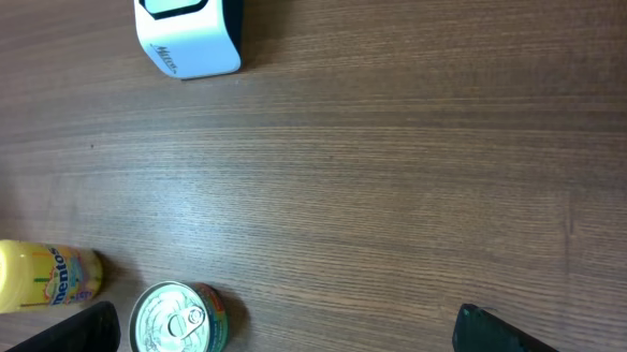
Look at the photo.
**Suppose the round silver tin can at column 178, row 318 and the small yellow plastic bottle at column 24, row 277 trade spots. Would the round silver tin can at column 178, row 318 then be the one farther left in the image?**
Yes

**If we keep only the pixel columns to the right of the round silver tin can at column 178, row 318's center, is the small yellow plastic bottle at column 24, row 277's center kept?**
No

